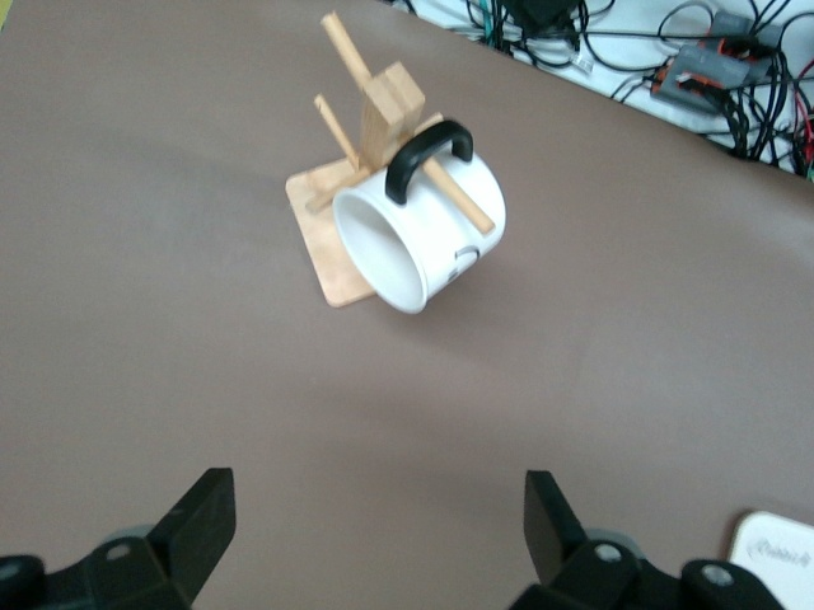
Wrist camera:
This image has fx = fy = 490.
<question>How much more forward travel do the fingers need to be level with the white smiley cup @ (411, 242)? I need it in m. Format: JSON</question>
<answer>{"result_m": 0.149}</answer>
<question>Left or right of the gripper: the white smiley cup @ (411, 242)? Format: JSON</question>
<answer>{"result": "right"}</answer>
